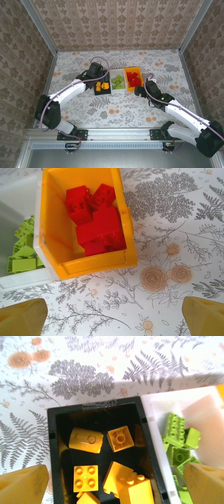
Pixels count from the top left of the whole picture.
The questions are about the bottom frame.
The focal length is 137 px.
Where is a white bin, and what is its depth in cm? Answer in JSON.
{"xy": [157, 402], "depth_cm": 19.3}
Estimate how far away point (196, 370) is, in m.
0.311
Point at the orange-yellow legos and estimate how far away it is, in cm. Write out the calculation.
Location: (86, 439)
Edges: (70, 436), (102, 443)
Size in the image = √((102 - 70)² + (443 - 436)²) = 33 px
True size ≈ 5.0 cm
Distance = focal length · true size / size in the image = 137 · 5.0 / 33 = 20.8 cm
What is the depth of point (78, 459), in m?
0.221
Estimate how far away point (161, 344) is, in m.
0.322
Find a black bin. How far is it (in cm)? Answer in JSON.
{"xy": [51, 451], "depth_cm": 14.9}
